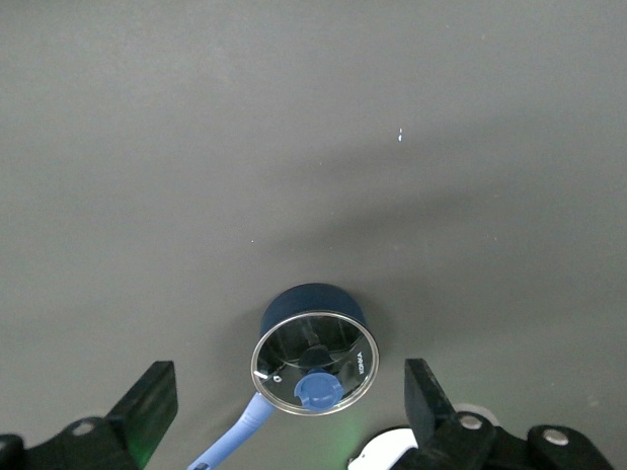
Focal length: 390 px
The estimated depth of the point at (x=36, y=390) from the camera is 61.4 centimetres.
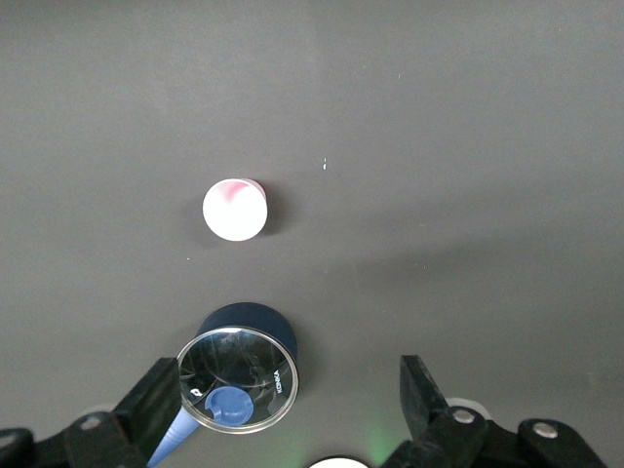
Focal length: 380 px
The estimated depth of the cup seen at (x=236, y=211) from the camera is 46.5 centimetres.
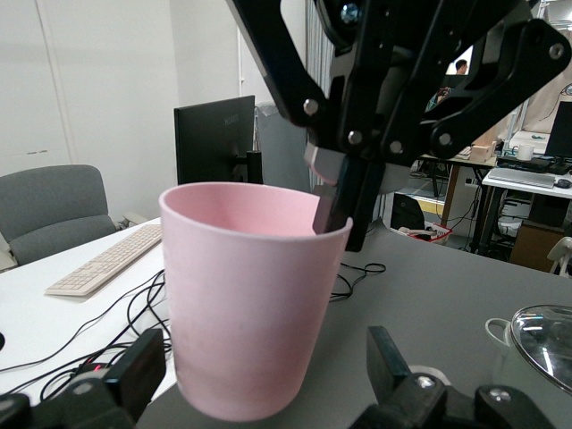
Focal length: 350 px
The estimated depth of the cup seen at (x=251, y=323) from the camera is 15.1 centimetres.
